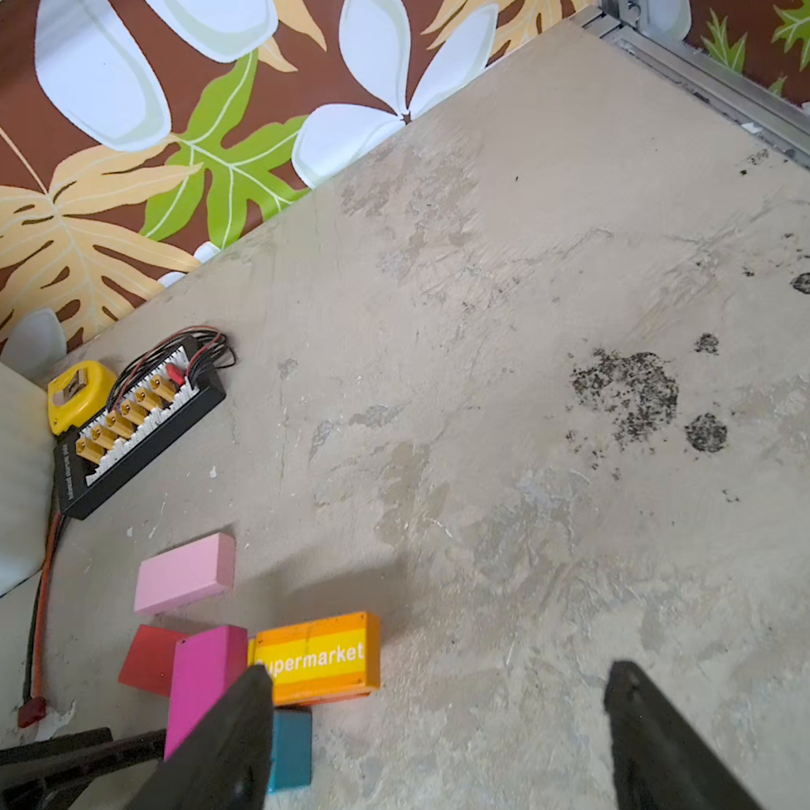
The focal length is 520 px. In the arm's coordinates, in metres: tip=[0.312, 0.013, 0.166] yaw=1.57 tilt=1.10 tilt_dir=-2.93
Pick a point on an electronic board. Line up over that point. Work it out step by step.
Electronic board: at (141, 425)
Going straight down, the gripper lands at: (576, 734)
Error right in the image ≈ -0.289 m
Error up in the image ≈ 0.192 m
Image right, in the arm's axes = (cos(yaw), sin(yaw)) = (cos(1.57), sin(1.57)) = (0.001, 1.000)
Image up, in the arm's axes = (-sin(yaw), cos(yaw)) = (-1.000, 0.001)
Move = error right · image right + error up · image up = -0.289 · (0.001, 1.000) + 0.192 · (-1.000, 0.001) = (-0.192, -0.289) m
Goal = tip + move = (0.312, 0.013) + (-0.192, -0.289) = (0.120, -0.276) m
Length of the move = √((-0.192)² + (-0.289)²) = 0.347 m
Lined up before the move (within 0.02 m)? 0.347 ≥ 0.02, so no
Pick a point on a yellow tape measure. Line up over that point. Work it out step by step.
Yellow tape measure: at (79, 394)
Going straight down, the gripper lands at: (576, 734)
Error right in the image ≈ -0.364 m
Error up in the image ≈ 0.232 m
Image right, in the arm's axes = (cos(yaw), sin(yaw)) = (cos(1.57), sin(1.57)) = (0.001, 1.000)
Image up, in the arm's axes = (-sin(yaw), cos(yaw)) = (-1.000, 0.001)
Move = error right · image right + error up · image up = -0.364 · (0.001, 1.000) + 0.232 · (-1.000, 0.001) = (-0.232, -0.364) m
Goal = tip + move = (0.312, 0.013) + (-0.232, -0.364) = (0.080, -0.351) m
Length of the move = √((-0.232)² + (-0.364)²) = 0.432 m
Lined up before the move (within 0.02 m)? 0.432 ≥ 0.02, so no
